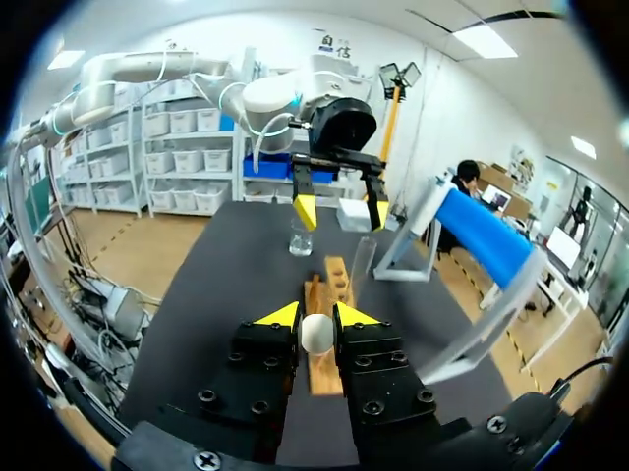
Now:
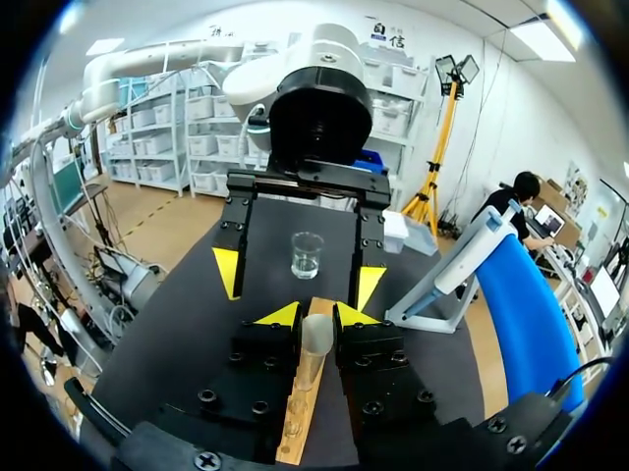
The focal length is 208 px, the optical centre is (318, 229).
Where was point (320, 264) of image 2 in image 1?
[313, 245]
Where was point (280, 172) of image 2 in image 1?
[322, 155]
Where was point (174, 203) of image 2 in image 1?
[134, 225]
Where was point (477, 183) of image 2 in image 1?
[422, 176]
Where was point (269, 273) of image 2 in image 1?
[272, 256]
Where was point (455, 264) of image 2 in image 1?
[420, 213]
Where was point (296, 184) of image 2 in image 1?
[331, 163]
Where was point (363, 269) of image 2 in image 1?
[378, 204]
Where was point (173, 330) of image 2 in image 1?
[200, 317]
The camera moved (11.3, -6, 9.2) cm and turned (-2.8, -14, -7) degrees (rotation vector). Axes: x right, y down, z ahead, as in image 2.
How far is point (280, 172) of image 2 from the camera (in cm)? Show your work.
Same point in image 1: (322, 155)
Lens distortion: small
Without the rotation = (322, 155) rotated by (2.8, 14, 7) degrees = (385, 144)
Disparity in x = 385 - 280 = 105 px
Pixels from centre = 385 - 318 = 67 px
Depth = (focal length * move right - pixels from centre * move ahead) / disparity = (208 * 11.3 - 67 * 9.2) / 105 = (2350.4 - 616.4) / 105 = 1734 / 105 = 16.5 cm
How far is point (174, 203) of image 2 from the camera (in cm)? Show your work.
Same point in image 1: (134, 225)
Lens distortion: too large to triangulate
Depth ~ 207.0 cm
